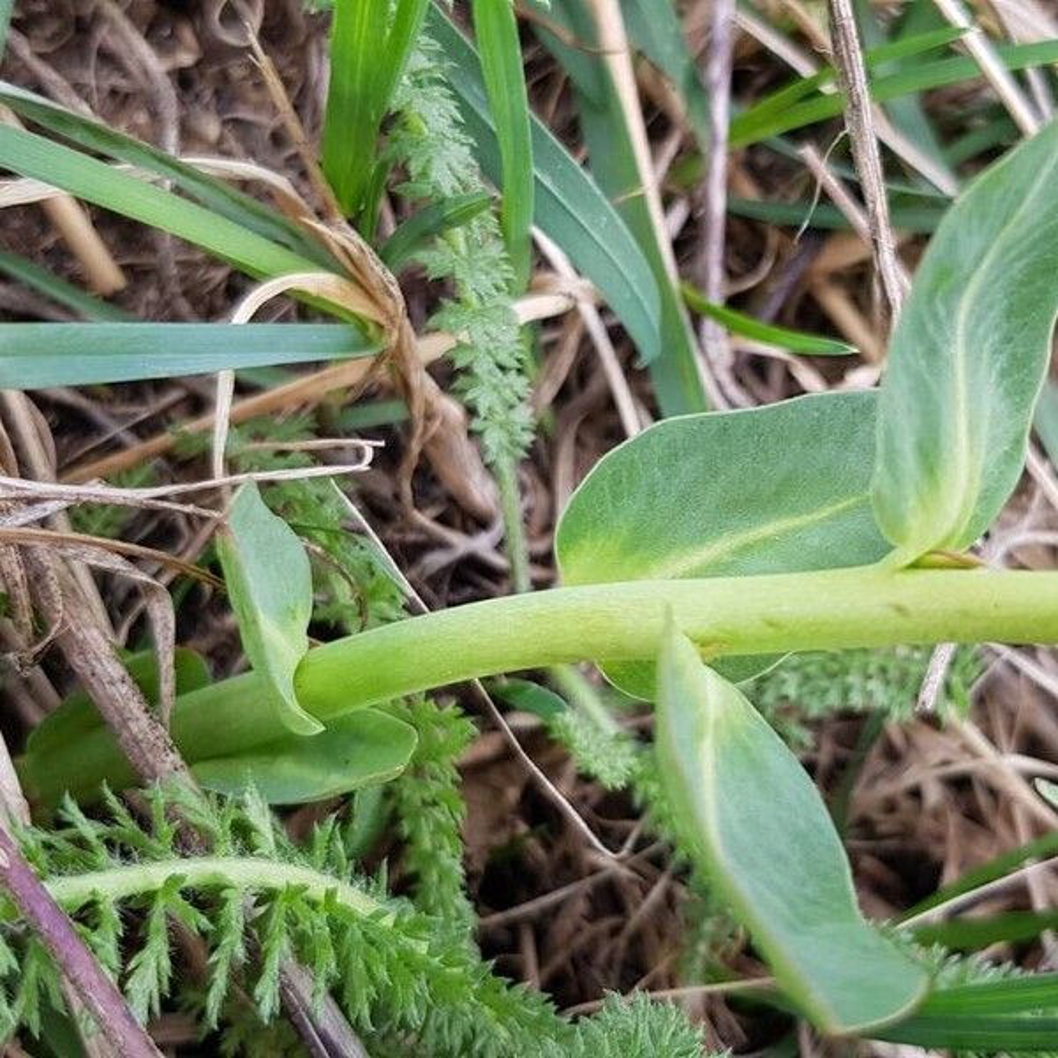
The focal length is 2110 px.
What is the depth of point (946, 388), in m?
0.211
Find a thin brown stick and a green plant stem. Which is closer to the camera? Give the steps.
Thin brown stick: pixel (298, 392), depth: about 28.4 cm
Green plant stem: pixel (208, 877), depth: about 22.7 cm
Comparison: 22.7 < 28.4
Closer: green plant stem
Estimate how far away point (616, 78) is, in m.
0.302
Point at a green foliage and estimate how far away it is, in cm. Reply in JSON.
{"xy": [464, 258], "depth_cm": 26.9}
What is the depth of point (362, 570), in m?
0.272
